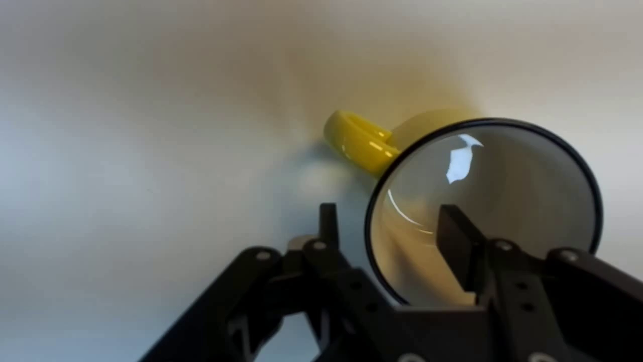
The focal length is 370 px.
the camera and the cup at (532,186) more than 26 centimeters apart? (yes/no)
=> no
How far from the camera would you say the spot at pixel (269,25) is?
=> Roughly 21.9 centimeters from the viewpoint.
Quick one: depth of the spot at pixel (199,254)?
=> 27.5 centimeters, roughly.
